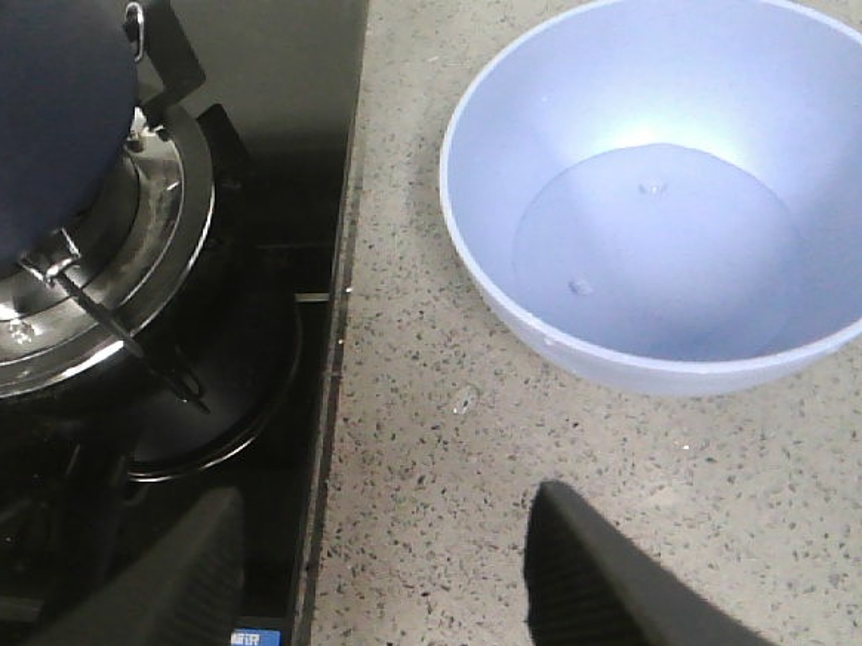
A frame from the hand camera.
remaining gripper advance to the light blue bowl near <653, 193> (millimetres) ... 196
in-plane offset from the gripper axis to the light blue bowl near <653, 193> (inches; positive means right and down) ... (+4.2, -0.9)
